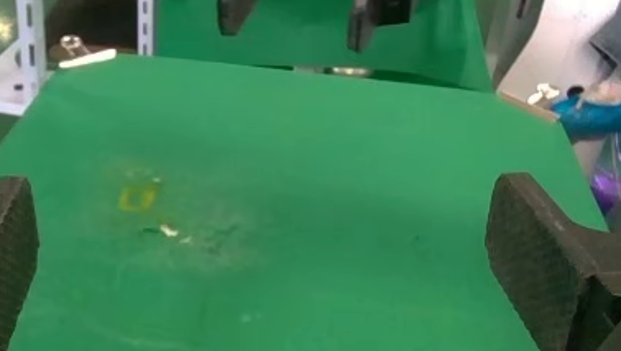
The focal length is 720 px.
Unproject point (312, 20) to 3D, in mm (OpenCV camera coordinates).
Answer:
(1, -309, 1427)

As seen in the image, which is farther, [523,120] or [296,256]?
[523,120]

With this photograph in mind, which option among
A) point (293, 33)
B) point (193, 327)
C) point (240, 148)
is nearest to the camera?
point (193, 327)

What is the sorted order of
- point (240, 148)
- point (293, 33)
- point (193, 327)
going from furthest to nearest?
point (293, 33), point (240, 148), point (193, 327)

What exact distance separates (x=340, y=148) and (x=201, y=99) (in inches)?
6.99

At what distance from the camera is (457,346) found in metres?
0.57

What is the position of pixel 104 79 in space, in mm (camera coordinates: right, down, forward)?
(-249, -116, 833)

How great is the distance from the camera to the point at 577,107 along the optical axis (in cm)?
198.7

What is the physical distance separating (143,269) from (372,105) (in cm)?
38.4

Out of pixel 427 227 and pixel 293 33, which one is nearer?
pixel 427 227

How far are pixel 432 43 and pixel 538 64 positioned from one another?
0.71 metres

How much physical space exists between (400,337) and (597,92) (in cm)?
158.1

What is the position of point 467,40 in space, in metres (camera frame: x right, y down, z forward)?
(0.286, -0.254, 1.377)

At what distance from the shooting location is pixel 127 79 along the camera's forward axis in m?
0.84

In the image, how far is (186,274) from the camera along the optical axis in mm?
588

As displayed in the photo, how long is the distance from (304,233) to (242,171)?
0.11 m

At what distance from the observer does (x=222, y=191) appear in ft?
2.25

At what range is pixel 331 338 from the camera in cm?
55.5

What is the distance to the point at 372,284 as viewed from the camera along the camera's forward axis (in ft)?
2.01

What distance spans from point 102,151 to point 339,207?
0.25 m

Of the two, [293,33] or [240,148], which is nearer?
[240,148]

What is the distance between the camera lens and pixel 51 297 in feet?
1.78

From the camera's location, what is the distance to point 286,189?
70.4 cm
